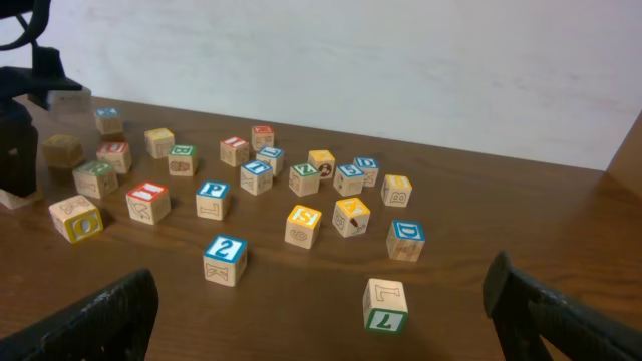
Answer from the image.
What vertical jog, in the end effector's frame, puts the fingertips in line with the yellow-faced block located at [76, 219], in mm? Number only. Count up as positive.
-88
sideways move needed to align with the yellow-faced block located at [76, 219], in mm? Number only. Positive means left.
226
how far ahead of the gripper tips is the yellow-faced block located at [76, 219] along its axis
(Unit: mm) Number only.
185
